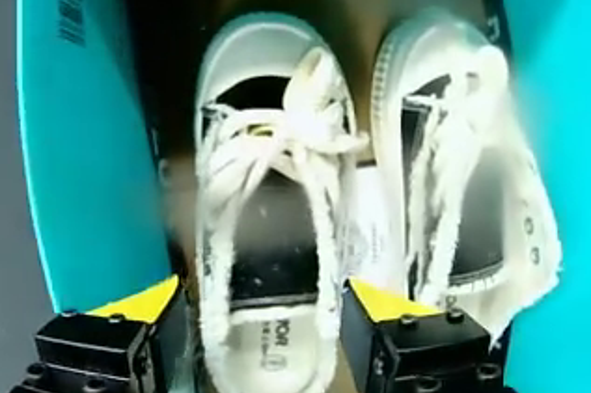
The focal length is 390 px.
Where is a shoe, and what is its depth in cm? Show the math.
Location: (278, 140)
Edge pixels: (196, 220), (341, 218)
Size in pixels = sqrt((341 - 196)**2 + (220 - 218)**2) = 145 px
Physical size ~ 6.7 cm
Depth = focal length * physical size / size in pixels = 390 * 6.7 / 145 = 18.0 cm
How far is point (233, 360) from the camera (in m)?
0.23
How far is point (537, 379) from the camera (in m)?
0.21
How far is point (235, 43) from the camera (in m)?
0.21
